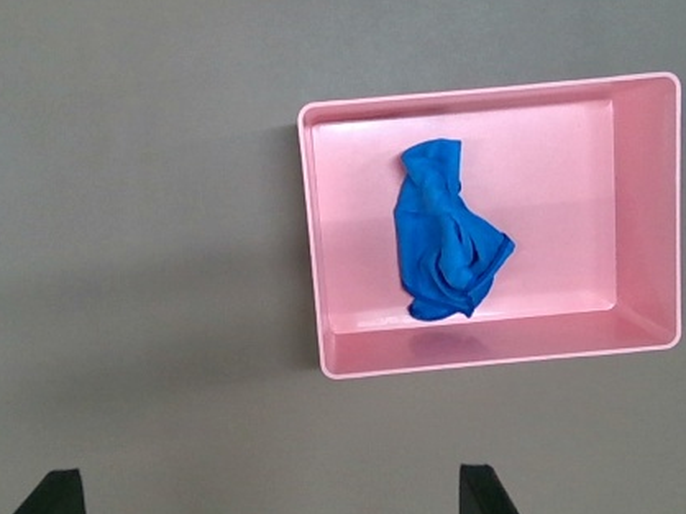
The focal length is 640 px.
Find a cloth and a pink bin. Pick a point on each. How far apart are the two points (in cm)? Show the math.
Cloth: at (445, 234), depth ≈ 57.9 cm
Pink bin: at (606, 229), depth ≈ 63.0 cm
Difference in the image plane ≈ 17.2 cm
Depth difference = 63.0 − 57.9 = 5.1 cm
Distance = √(difference in the image plane² + depth difference²) = √(17.2² + 5.1²) = 17.9 cm
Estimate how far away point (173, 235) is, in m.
0.635
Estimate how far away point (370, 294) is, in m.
0.645
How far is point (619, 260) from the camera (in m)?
0.630
